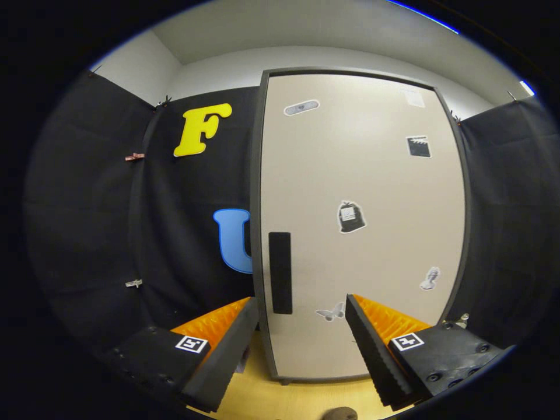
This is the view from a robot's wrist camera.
distance from camera to the shoe cabinet at <361, 233>:
24.9 centimetres
distance from camera to the black vertical handle at <279, 272>:
26.7 centimetres
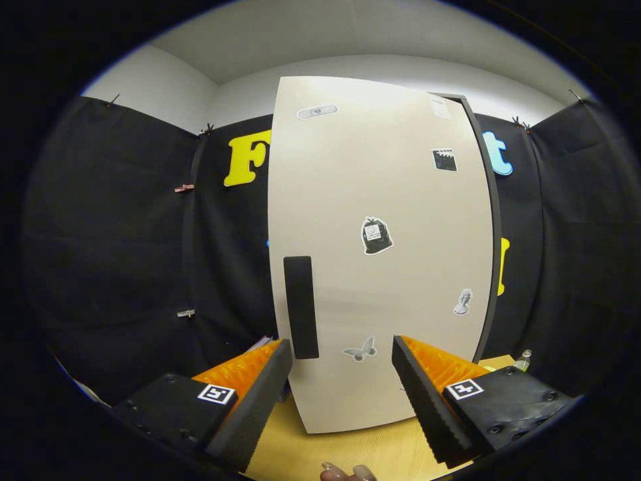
distance from camera to the point at <510, 157>:
67.2 centimetres
distance from camera to the point at <186, 252>:
84.1 centimetres
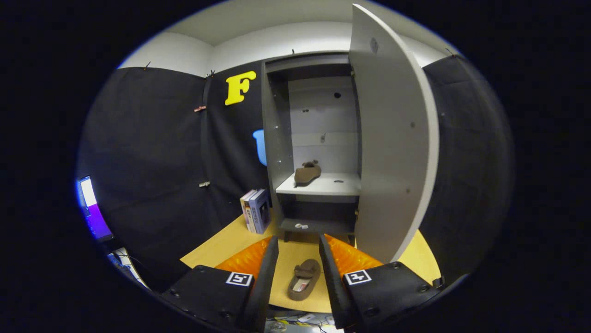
distance from camera to the point at <238, 114>:
91.3 centimetres
distance from camera to the grey cabinet at <277, 138>:
60.2 centimetres
